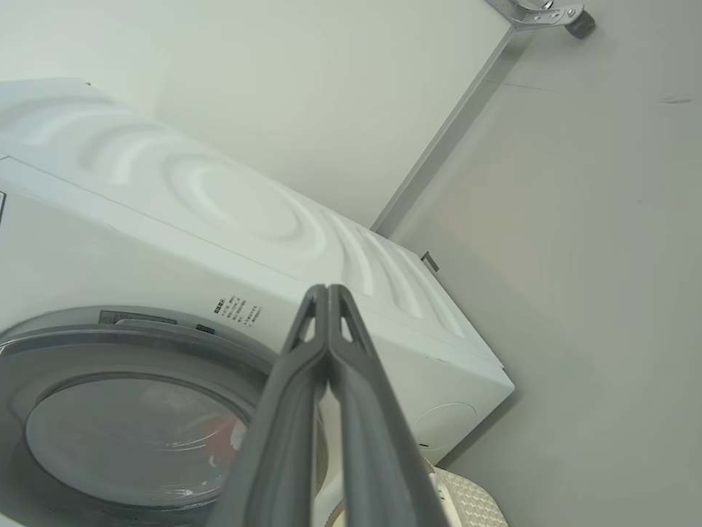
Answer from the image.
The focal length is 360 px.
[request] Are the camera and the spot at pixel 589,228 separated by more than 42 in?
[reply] no
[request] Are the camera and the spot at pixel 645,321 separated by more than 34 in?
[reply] no
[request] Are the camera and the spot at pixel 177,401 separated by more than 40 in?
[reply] no
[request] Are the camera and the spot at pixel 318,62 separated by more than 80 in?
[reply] no
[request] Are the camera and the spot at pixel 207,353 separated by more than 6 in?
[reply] yes
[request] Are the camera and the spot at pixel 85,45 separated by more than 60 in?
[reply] no
